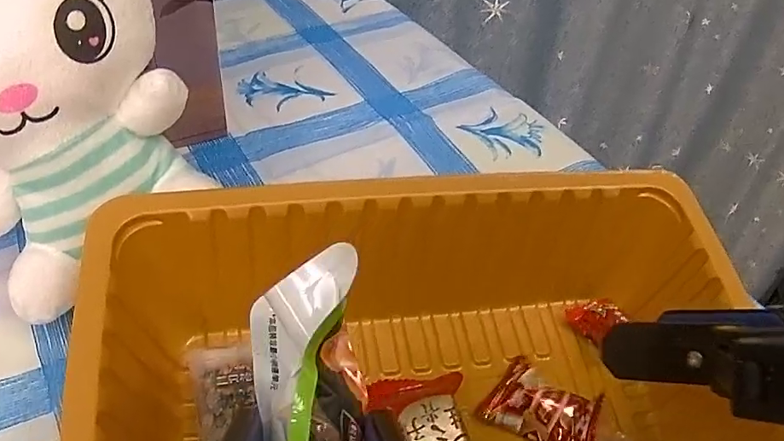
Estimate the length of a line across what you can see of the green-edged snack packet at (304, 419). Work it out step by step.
Real span ≈ 2.2 cm
Edges: (261, 419), (362, 421)
Span in the image = √((362 − 261)² + (421 − 419)²) = 101 px
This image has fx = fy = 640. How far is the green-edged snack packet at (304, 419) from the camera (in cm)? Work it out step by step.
Distance from the camera = focal length × real span ÷ span in the image = 640 × 2.2 ÷ 101 = 13.9 cm
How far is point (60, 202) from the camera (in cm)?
26.6
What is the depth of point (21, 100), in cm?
23.5
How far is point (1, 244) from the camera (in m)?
0.330
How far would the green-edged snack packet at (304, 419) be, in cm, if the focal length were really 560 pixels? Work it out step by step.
Distance from the camera = focal length × real span ÷ span in the image = 560 × 2.2 ÷ 101 = 12.2 cm
